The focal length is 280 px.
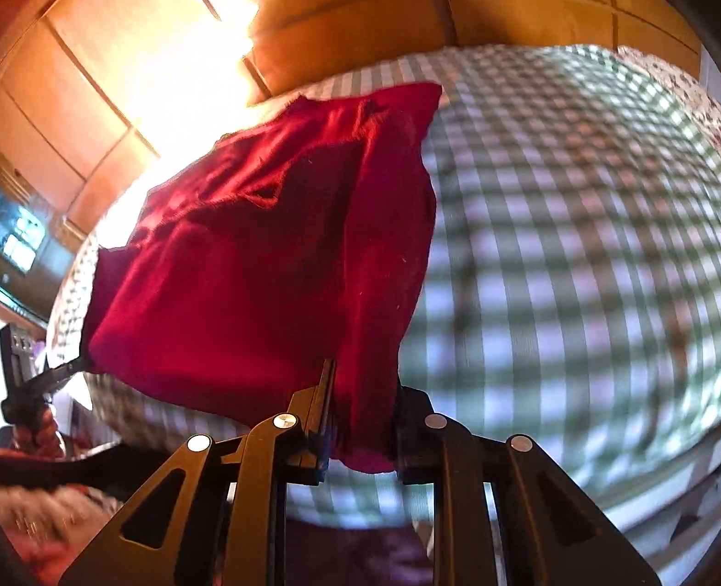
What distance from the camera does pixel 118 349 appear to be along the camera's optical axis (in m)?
0.159

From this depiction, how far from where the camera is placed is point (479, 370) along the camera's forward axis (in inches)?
4.84

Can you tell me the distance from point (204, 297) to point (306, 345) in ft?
0.260

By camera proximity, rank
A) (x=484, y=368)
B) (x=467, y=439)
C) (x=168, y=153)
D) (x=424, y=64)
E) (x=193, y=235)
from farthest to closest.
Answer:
(x=168, y=153), (x=424, y=64), (x=193, y=235), (x=484, y=368), (x=467, y=439)

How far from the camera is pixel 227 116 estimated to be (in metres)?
0.518

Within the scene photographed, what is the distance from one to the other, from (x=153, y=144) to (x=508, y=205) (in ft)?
2.780

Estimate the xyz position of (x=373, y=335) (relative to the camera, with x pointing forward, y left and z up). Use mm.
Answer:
(98, -4, -15)

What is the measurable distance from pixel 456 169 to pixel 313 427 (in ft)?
0.633

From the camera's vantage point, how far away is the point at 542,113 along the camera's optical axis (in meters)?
0.203

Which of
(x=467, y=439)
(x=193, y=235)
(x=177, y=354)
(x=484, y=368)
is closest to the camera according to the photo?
(x=467, y=439)

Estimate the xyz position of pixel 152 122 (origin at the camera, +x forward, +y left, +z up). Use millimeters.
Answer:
(487, 539, 447)

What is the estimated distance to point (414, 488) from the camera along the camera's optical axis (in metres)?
0.112

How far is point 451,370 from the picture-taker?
127 millimetres

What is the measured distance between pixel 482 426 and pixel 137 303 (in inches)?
9.97

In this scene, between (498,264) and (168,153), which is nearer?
(498,264)

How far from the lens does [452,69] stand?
0.278 metres

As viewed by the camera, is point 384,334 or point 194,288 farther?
point 194,288

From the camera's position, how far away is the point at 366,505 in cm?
11.5

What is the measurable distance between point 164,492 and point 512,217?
0.205 m

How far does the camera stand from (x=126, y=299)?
0.618 ft

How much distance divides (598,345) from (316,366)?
0.476ft

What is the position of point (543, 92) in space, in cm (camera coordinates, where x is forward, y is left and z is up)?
(21.8, -21.7, 23.8)
